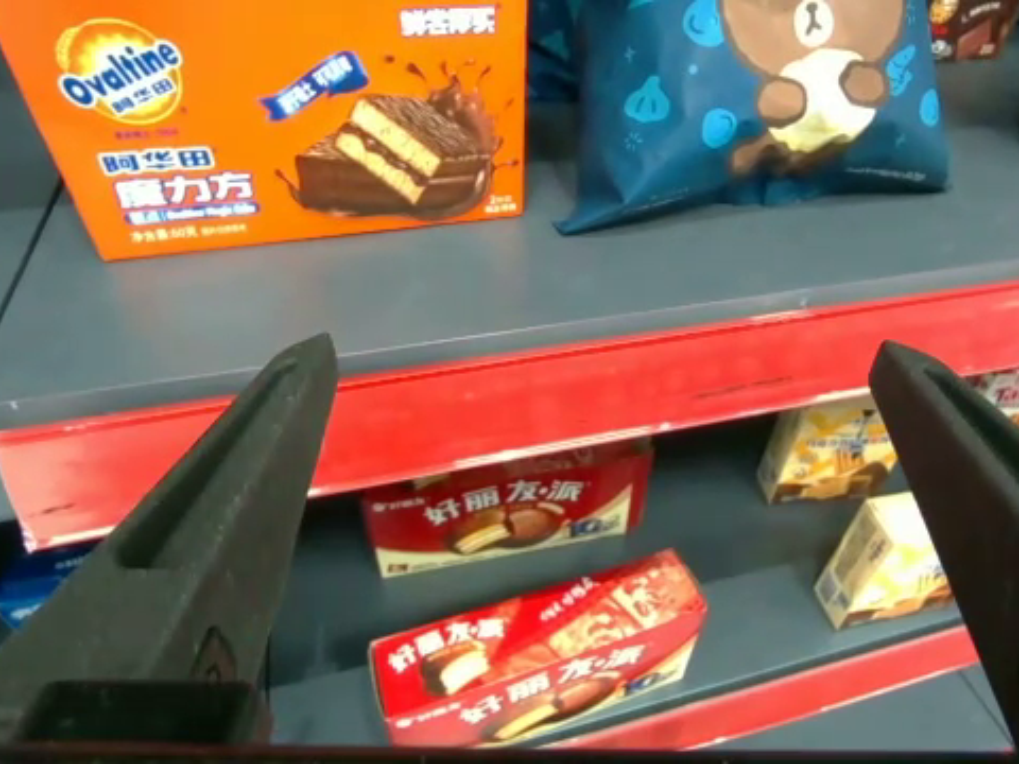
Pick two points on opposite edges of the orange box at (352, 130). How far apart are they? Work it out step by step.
True span ~ 17.5 cm
Endpoints: (41, 130), (523, 130)
Apparent span = 523 - 41 = 482 px
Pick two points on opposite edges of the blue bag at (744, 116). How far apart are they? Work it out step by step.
True span ~ 16.2 cm
Endpoints: (580, 116), (939, 116)
Apparent span = 939 - 580 = 359 px
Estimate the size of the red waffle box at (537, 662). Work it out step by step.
True span ~ 23.6 cm
Endpoints: (383, 710), (706, 611)
Apparent span = sqrt((706 - 383)**2 + (710 - 611)**2) = 338 px
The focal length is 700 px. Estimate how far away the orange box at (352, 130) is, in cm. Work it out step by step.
Distance from the camera = focal length * true span / apparent span = 700 * 17.5 / 482 = 25.4 cm
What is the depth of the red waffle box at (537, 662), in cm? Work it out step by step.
Distance from the camera = focal length * true span / apparent span = 700 * 23.6 / 338 = 48.9 cm
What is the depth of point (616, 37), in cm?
29.7
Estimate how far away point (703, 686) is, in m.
0.573
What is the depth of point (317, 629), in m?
0.611
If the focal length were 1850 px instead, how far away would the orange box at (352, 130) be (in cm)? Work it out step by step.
Distance from the camera = focal length * true span / apparent span = 1850 * 17.5 / 482 = 67.2 cm
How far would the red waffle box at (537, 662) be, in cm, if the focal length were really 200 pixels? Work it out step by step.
Distance from the camera = focal length * true span / apparent span = 200 * 23.6 / 338 = 14.0 cm
